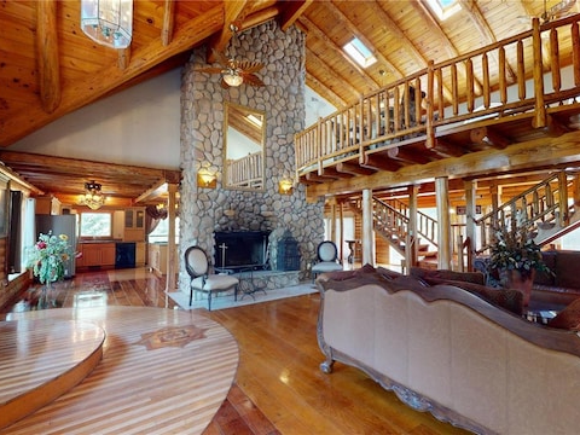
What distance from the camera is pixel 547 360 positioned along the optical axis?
51.5 inches

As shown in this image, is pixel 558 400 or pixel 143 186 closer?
pixel 558 400

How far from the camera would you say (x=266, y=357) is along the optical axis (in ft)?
10.4

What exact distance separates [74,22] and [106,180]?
3421 millimetres

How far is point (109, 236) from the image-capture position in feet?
34.2

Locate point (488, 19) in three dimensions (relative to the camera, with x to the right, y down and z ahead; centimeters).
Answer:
(397, -392, 555)

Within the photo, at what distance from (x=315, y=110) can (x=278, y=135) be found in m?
2.97

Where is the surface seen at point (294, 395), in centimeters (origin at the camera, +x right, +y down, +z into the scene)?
(5, 145, 242)

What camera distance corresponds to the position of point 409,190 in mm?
7293

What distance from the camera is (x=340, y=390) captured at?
2.46 meters

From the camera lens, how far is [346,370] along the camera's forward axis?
2814mm

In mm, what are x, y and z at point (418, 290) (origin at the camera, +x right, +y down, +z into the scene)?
(903, 507, 1986)

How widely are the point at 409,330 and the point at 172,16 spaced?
5.57 m

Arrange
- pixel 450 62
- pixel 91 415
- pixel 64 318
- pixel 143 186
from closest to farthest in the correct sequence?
pixel 91 415 < pixel 450 62 < pixel 64 318 < pixel 143 186

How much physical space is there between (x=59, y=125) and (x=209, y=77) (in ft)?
9.24

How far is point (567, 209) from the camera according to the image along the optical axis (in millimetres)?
4693

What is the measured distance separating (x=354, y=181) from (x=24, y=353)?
5372 mm

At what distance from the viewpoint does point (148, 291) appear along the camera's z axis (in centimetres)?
646

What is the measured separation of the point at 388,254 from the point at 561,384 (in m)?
10.3

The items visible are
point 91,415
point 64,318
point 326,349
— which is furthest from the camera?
point 64,318

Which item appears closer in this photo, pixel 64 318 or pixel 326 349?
pixel 326 349

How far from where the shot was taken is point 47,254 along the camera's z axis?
527 centimetres
